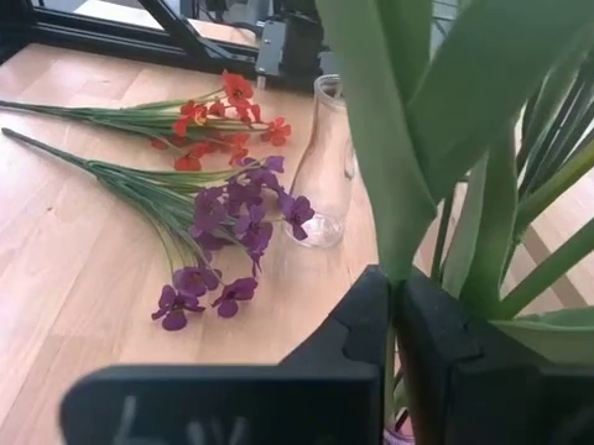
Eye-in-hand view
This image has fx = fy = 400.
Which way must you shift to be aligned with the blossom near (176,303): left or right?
left
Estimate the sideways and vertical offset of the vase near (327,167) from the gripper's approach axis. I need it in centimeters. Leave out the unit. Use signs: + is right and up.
-2.7, -2.1
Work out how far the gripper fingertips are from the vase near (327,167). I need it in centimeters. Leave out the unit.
23.6
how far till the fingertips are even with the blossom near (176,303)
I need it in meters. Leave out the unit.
0.147
